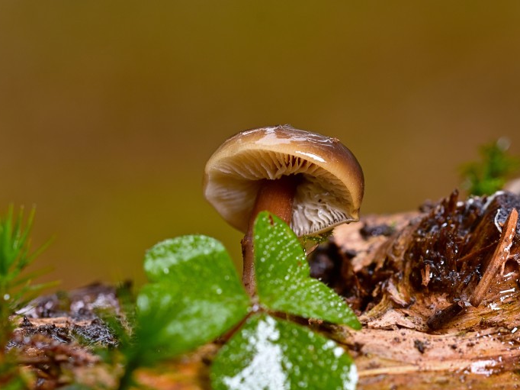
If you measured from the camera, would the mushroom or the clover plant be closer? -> the clover plant
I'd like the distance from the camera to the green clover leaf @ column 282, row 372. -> 4 inches
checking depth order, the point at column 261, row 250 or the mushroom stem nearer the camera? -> the point at column 261, row 250
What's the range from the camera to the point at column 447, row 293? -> 5 inches
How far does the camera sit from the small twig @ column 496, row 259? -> 5 inches
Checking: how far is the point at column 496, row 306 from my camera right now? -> 5 inches
